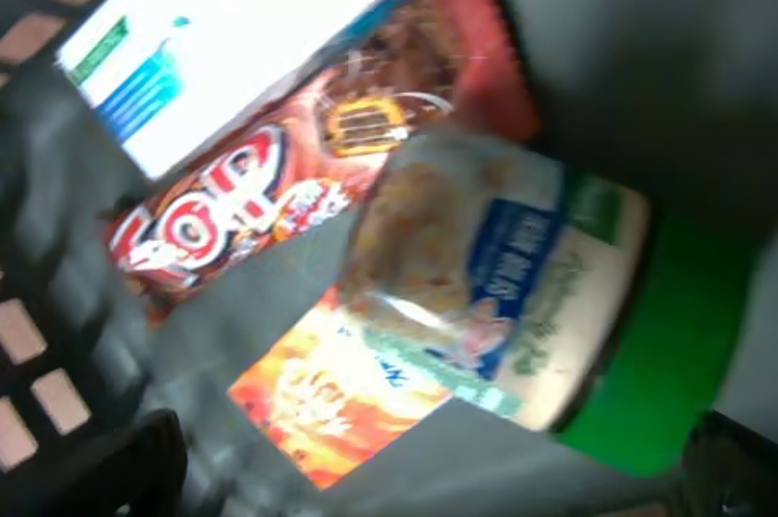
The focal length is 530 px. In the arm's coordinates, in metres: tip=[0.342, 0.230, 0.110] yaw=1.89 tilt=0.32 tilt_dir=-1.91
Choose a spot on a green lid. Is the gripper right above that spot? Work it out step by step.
Green lid: at (689, 366)
Where the gripper would land: (450, 386)
Gap right in the picture ≈ 0.047 m
Gap up in the picture ≈ 0.009 m
Picture right, in the arm's axes = (cos(yaw), sin(yaw)) = (cos(1.89), sin(1.89)) = (-0.314, 0.949)
Picture up, in the arm's axes = (-sin(yaw), cos(yaw)) = (-0.949, -0.314)
Move = gap right · picture right + gap up · picture up = 0.047 · (-0.314, 0.949) + 0.009 · (-0.949, -0.314) = (-0.023, 0.042) m
New position = tip + move = (0.342, 0.230) + (-0.023, 0.042) = (0.319, 0.272) m
Distance to move = √((-0.023)² + 0.042²) = 0.048 m
Lined up (within 0.02 m)? 0.048 ≥ 0.02, so no
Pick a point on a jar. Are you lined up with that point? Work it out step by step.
Jar: at (498, 286)
Where the gripper would land: (450, 386)
Gap right in the picture ≈ 0.010 m
Gap up in the picture ≈ 0.024 m
Picture right, in the arm's axes = (cos(yaw), sin(yaw)) = (cos(1.89), sin(1.89)) = (-0.314, 0.949)
Picture up, in the arm's axes = (-sin(yaw), cos(yaw)) = (-0.949, -0.314)
Move = gap right · picture right + gap up · picture up = 0.010 · (-0.314, 0.949) + 0.024 · (-0.949, -0.314) = (-0.026, 0.002) m
New position = tip + move = (0.342, 0.230) + (-0.026, 0.002) = (0.316, 0.232) m
Distance to move = √((-0.026)² + 0.002²) = 0.026 m
Lined up (within 0.02 m)? 0.026 ≥ 0.02, so no
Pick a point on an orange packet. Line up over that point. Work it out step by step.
Orange packet: at (331, 394)
Where the gripper would land: (450, 386)
Gap right in the picture ≈ -0.050 m
Gap up in the picture ≈ -0.033 m
Picture right, in the arm's axes = (cos(yaw), sin(yaw)) = (cos(1.89), sin(1.89)) = (-0.314, 0.949)
Picture up, in the arm's axes = (-sin(yaw), cos(yaw)) = (-0.949, -0.314)
Move = gap right · picture right + gap up · picture up = -0.050 · (-0.314, 0.949) + (-0.033) · (-0.949, -0.314) = (0.047, -0.037) m
New position = tip + move = (0.342, 0.230) + (0.047, -0.037) = (0.389, 0.193) m
Distance to move = √(0.047² + (-0.037)²) = 0.060 m
Lined up already (within 0.02 m)? 0.060 ≥ 0.02, so no
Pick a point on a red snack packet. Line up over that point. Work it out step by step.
Red snack packet: at (256, 179)
Where the gripper would land: (450, 386)
Gap right in the picture ≈ -0.078 m
Gap up in the picture ≈ 0.035 m
Picture right, in the arm's axes = (cos(yaw), sin(yaw)) = (cos(1.89), sin(1.89)) = (-0.314, 0.949)
Picture up, in the arm's axes = (-sin(yaw), cos(yaw)) = (-0.949, -0.314)
Move = gap right · picture right + gap up · picture up = -0.078 · (-0.314, 0.949) + 0.035 · (-0.949, -0.314) = (-0.009, -0.085) m
New position = tip + move = (0.342, 0.230) + (-0.009, -0.085) = (0.333, 0.145) m
Distance to move = √((-0.009)² + (-0.085)²) = 0.085 m
Lined up already (within 0.02 m)? 0.085 ≥ 0.02, so no
